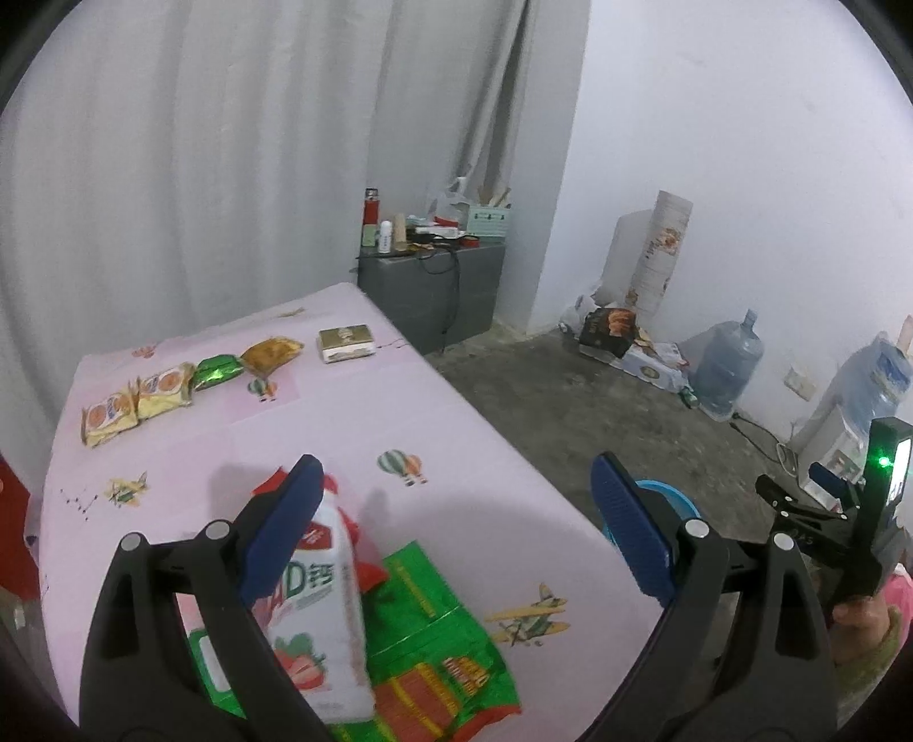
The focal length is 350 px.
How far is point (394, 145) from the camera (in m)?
1.07
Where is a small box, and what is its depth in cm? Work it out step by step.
Location: (346, 343)
Endpoints: (317, 348), (374, 338)
Size in pixels = √((374 − 317)² + (348 − 338)²) = 58 px
Physical size ≈ 8.2 cm
Depth = focal length × physical size ÷ size in pixels = 350 × 8.2 ÷ 58 = 49.5 cm
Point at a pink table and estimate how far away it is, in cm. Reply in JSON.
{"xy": [320, 434], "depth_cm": 36.7}
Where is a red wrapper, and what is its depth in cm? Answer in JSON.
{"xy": [366, 571], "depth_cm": 21.9}
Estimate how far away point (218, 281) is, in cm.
84.3
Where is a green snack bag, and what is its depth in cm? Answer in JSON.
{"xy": [445, 657], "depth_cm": 18.7}
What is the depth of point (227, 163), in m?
0.68
